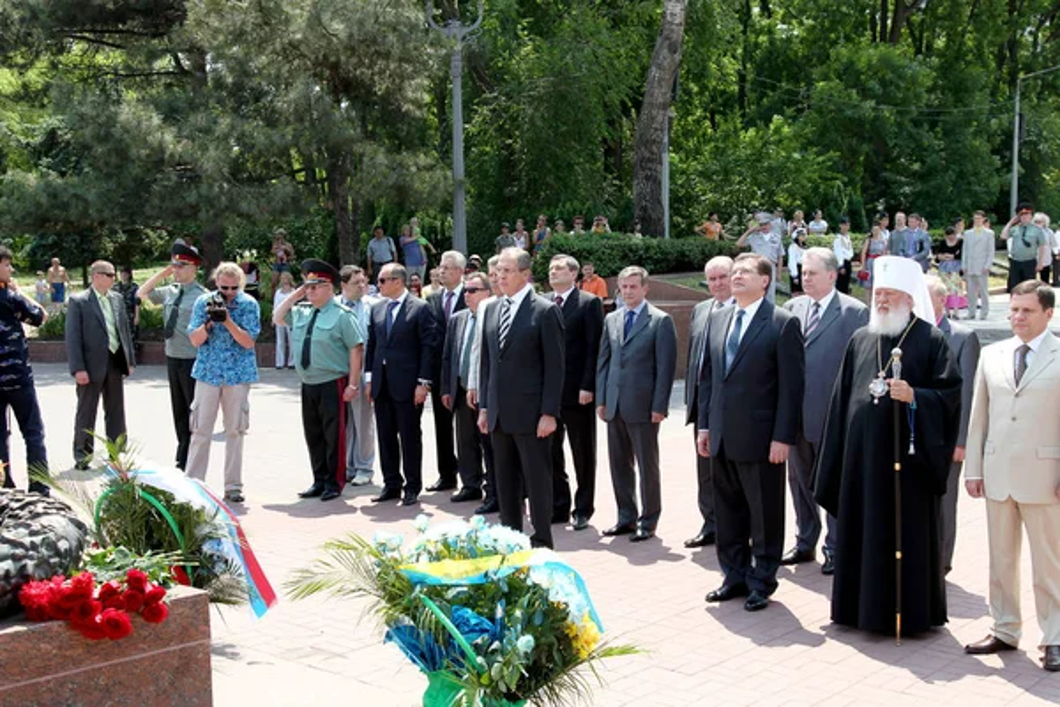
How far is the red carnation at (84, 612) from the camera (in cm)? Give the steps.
Edge pixels: (71, 612), (101, 612)
Actual size ≈ 10.3 cm
Apparent size = 101 - 71 = 30 px
Focal length ≈ 1270 px
Depth = focal length * actual size / apparent size = 1270 * 10.3 / 30 = 436.0 cm
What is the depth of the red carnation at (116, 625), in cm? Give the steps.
Edge pixels: (100, 623), (132, 623)
Actual size ≈ 11.1 cm
Apparent size = 132 - 100 = 32 px
Depth = focal length * actual size / apparent size = 1270 * 11.1 / 32 = 440.5 cm
